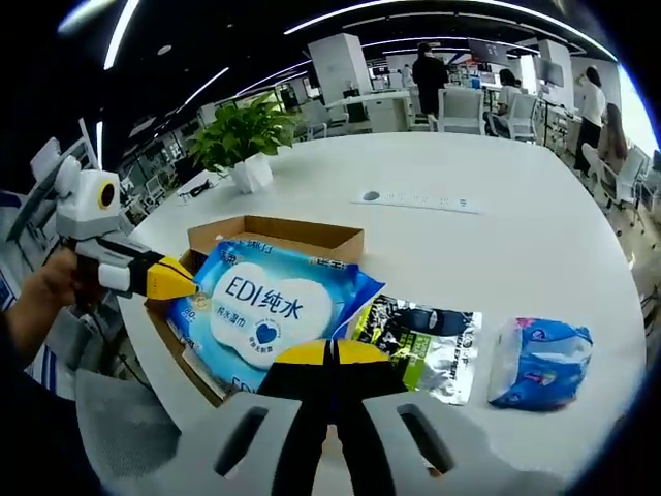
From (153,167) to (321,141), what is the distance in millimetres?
6391

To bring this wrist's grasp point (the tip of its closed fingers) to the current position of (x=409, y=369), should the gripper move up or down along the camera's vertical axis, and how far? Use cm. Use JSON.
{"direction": "down", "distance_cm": 8.7}

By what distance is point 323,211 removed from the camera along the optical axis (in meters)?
0.51

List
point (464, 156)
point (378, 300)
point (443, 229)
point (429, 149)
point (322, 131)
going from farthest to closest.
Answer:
point (322, 131), point (429, 149), point (464, 156), point (443, 229), point (378, 300)

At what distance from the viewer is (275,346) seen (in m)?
0.13

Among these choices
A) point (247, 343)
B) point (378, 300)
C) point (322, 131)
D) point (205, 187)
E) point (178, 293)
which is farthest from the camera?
point (322, 131)

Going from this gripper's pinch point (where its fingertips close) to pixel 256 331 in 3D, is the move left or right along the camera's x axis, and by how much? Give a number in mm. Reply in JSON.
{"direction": "left", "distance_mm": 63}

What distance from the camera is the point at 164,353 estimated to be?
294mm

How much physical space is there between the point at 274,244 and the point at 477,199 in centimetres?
44.3

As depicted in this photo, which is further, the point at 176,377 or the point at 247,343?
the point at 176,377

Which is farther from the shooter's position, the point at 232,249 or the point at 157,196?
the point at 157,196

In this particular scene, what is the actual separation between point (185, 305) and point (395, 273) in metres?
0.28

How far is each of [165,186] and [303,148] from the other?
5652mm

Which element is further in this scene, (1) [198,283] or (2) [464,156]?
(2) [464,156]

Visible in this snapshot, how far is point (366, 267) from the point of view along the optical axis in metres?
0.35

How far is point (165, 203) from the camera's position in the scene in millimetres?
1263

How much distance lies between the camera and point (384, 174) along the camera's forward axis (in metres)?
0.57

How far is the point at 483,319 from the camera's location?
0.719ft

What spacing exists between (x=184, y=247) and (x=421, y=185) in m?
0.72

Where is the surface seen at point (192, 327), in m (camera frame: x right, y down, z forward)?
(-0.116, 0.069, 0.145)

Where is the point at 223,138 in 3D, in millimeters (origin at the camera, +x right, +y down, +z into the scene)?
(-315, -307, 524)

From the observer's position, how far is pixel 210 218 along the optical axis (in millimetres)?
691

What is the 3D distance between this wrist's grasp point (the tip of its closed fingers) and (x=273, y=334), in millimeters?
52

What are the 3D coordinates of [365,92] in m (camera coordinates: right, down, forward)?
(0.852, -3.882, 4.534)

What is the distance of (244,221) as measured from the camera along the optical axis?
486 millimetres

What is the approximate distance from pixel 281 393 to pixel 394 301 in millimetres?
242

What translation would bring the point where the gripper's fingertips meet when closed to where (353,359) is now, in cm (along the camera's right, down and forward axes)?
(-0.2, -0.5, -4.3)
